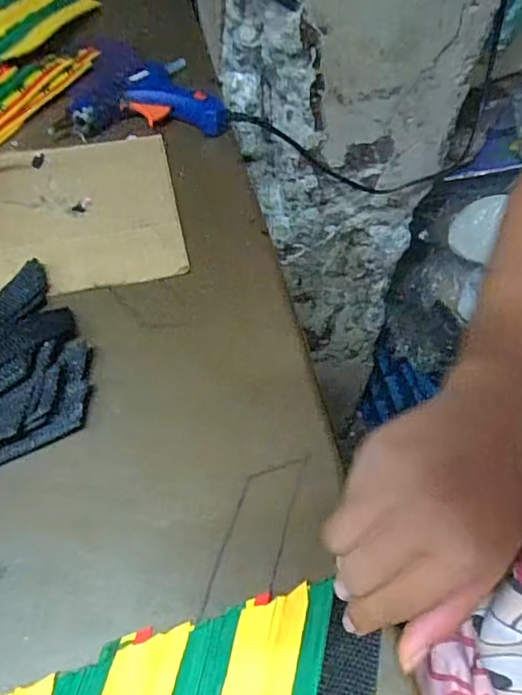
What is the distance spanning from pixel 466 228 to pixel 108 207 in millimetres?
448

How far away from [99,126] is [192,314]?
221 millimetres

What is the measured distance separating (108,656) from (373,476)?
0.148 meters

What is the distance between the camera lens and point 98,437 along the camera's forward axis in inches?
12.37

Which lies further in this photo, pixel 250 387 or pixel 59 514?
pixel 250 387

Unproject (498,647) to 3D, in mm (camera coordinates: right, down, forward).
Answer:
(124, 157, 289)

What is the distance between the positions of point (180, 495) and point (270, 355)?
0.332 feet

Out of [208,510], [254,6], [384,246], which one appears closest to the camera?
[208,510]

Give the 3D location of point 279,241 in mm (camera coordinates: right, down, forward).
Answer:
(20, -115, 597)

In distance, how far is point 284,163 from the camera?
1.760ft

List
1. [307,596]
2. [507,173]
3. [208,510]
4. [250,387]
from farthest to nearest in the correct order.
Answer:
[507,173] → [250,387] → [208,510] → [307,596]

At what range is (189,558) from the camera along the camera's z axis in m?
0.281

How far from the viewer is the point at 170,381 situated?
33.9 cm

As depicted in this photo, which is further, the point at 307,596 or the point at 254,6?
the point at 254,6

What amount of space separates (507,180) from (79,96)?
1.789 ft

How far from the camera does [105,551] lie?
27.9 centimetres

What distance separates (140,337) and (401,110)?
0.313m

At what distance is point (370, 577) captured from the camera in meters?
0.224

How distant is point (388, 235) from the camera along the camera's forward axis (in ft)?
2.027

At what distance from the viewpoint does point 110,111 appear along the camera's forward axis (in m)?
0.475

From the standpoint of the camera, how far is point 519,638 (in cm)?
27.6

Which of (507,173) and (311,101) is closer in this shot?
(311,101)

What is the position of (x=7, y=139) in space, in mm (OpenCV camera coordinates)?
(-215, -177, 465)
